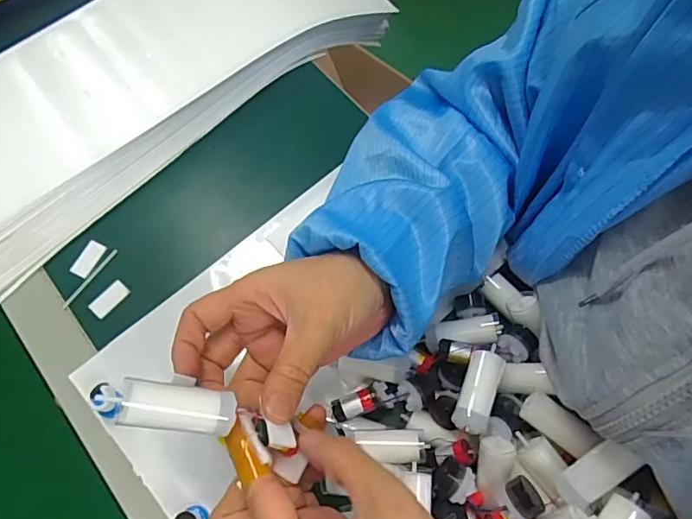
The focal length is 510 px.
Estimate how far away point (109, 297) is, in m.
0.40
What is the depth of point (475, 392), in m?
0.31
